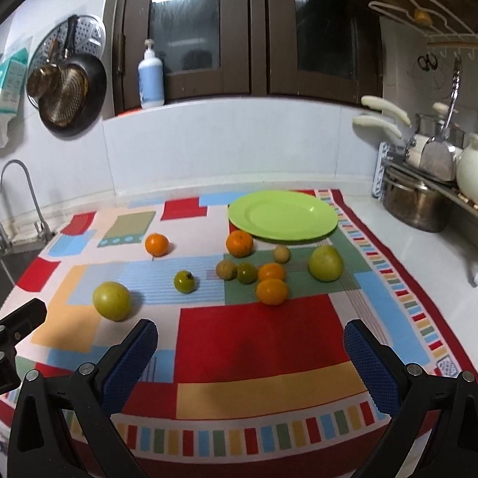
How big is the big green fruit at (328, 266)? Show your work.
Real size ≈ 4.9 cm
Opposite edges: (313, 251), (339, 277)
Size in the image = √((339 - 313)² + (277 - 251)²) = 37 px
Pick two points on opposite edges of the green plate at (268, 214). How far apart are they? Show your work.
Real size ≈ 21.5 cm
Opposite edges: (228, 215), (336, 215)
Size in the image = 336 - 228 = 108 px
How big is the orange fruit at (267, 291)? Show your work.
Real size ≈ 3.8 cm
Opposite edges: (255, 291), (288, 291)
Size in the image = 288 - 255 = 33 px
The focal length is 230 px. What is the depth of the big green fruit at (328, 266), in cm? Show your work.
Depth = focal length · real size / size in the image = 230 · 4.9 / 37 = 30.5 cm
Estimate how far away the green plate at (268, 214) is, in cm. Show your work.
Depth = focal length · real size / size in the image = 230 · 21.5 / 108 = 45.8 cm
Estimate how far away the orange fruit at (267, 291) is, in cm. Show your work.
Depth = focal length · real size / size in the image = 230 · 3.8 / 33 = 26.5 cm
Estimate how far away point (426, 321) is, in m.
0.226
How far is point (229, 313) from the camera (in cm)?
26.1
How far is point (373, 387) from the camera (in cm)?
6.9
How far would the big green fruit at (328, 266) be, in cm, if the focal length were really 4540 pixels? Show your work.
Depth = focal length · real size / size in the image = 4540 · 4.9 / 37 = 601.2 cm
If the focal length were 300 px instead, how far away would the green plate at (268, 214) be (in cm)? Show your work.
Depth = focal length · real size / size in the image = 300 · 21.5 / 108 = 59.7 cm
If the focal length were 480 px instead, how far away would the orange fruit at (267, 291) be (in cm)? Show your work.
Depth = focal length · real size / size in the image = 480 · 3.8 / 33 = 55.3 cm
